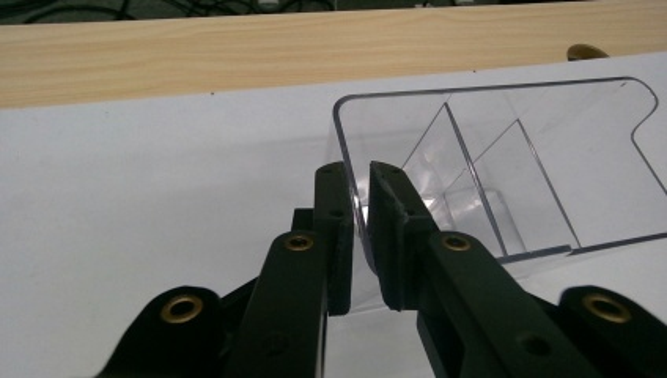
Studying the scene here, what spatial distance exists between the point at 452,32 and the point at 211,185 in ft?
0.843

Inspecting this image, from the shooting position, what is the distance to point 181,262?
0.591ft

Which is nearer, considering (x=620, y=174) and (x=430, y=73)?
(x=620, y=174)

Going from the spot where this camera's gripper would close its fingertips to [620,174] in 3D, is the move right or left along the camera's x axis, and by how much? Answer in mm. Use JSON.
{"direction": "right", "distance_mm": 154}

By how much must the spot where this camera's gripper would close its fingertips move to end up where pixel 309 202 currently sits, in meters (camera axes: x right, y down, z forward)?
(-0.024, 0.000, 0.091)

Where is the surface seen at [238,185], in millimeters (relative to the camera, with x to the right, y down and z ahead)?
(-57, -3, 203)

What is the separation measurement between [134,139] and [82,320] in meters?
0.103

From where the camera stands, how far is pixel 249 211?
197mm

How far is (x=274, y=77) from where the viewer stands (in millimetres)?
266

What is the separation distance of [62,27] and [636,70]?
0.469 metres

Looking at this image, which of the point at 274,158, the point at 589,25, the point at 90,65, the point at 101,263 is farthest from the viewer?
the point at 589,25

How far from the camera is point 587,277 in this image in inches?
8.15

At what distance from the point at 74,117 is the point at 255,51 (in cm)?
13.4

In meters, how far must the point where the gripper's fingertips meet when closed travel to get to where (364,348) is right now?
0.096

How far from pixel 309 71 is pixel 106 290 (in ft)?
0.660

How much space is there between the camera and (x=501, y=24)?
32.8 cm

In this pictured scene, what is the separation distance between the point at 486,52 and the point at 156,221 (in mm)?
302

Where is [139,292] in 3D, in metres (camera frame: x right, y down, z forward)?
(-0.098, 0.052, 0.171)

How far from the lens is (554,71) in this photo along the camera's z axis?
0.916 feet

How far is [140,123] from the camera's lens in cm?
21.2

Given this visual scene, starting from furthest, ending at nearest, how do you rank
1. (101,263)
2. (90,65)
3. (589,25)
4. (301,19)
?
(589,25) > (301,19) > (90,65) > (101,263)

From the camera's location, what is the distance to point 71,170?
7.61 inches

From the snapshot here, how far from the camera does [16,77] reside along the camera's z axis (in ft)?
0.774

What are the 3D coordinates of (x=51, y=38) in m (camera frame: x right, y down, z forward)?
(-0.211, -0.112, 0.253)

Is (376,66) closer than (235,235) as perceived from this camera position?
No

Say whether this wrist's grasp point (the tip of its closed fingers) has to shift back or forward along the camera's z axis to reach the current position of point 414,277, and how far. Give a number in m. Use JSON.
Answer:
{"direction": "back", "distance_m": 0.032}

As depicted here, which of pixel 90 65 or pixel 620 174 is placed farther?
pixel 90 65
